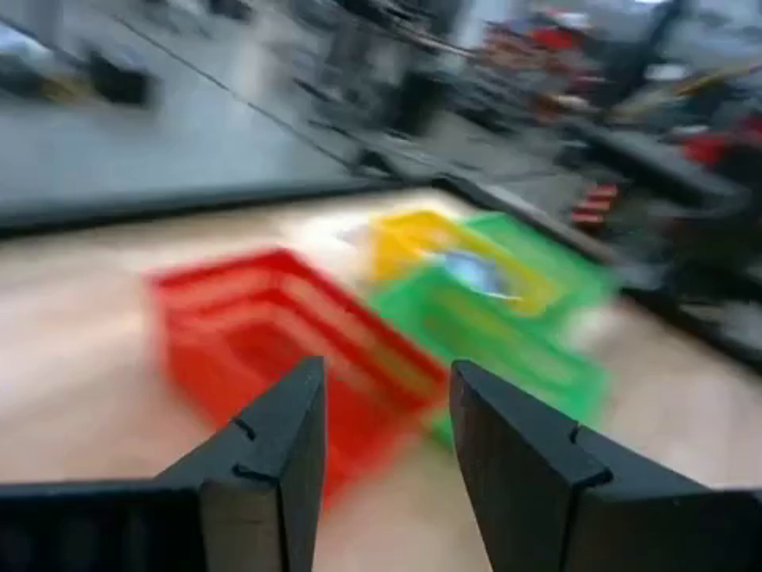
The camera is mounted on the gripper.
1. How much more must the gripper move forward for its fingers to be level with the red bin at pixel (272, 340)?
(1) 24 centimeters
(2) 12 centimeters
(3) 104 centimeters
(4) 50 centimeters
1
2. How far is the red bin at pixel (272, 340) displaced sideways from the gripper fingers?
(1) right 7 centimeters
(2) left 7 centimeters
2
